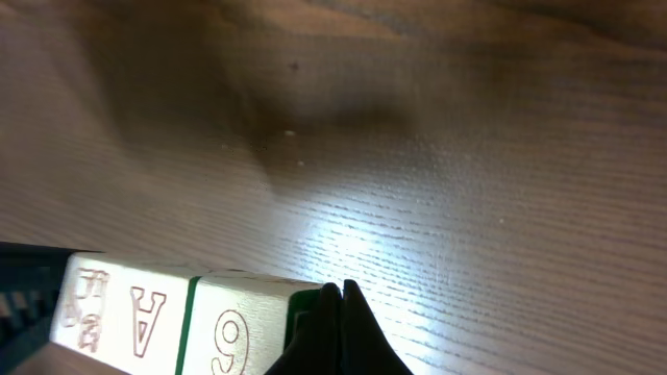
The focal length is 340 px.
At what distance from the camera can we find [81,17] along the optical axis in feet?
0.69

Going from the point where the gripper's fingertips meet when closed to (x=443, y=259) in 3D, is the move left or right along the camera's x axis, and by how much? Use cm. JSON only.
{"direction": "right", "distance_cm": 5.8}

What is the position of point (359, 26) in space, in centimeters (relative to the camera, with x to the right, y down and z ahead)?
(1.4, -7.7, 16.3)

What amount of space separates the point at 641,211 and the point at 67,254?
23.2cm

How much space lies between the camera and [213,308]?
8.6cm

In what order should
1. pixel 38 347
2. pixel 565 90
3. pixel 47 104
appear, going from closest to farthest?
pixel 38 347, pixel 565 90, pixel 47 104

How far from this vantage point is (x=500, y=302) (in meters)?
0.17

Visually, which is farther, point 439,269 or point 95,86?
point 95,86

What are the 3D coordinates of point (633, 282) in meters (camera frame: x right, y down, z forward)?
(0.135, 0.043, 0.149)

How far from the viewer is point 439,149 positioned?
0.535 feet

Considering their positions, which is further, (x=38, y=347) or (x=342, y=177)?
(x=342, y=177)

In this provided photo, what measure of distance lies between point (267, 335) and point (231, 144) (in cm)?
13.9

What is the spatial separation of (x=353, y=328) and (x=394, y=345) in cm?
14.3

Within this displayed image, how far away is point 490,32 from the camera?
0.15m

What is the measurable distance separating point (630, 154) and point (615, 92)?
27mm

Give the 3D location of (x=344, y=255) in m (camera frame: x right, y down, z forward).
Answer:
(0.008, 0.039, 0.190)

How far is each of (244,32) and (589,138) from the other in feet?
0.57

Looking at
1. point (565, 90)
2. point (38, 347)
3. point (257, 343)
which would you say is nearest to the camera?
point (257, 343)

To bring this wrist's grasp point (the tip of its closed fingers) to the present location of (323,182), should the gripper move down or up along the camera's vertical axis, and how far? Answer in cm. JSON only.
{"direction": "up", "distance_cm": 3.7}

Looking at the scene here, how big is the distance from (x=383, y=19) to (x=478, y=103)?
0.06 meters

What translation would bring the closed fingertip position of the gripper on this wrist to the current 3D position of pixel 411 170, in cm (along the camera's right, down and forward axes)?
(4.1, -4.3, 7.4)

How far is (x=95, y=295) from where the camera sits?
0.352 ft

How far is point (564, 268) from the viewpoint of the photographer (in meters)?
0.16

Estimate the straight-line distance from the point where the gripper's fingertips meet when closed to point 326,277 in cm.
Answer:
10.3

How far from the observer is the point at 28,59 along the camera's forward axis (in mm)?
233

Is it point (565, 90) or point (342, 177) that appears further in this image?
point (342, 177)

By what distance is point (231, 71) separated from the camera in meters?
0.19
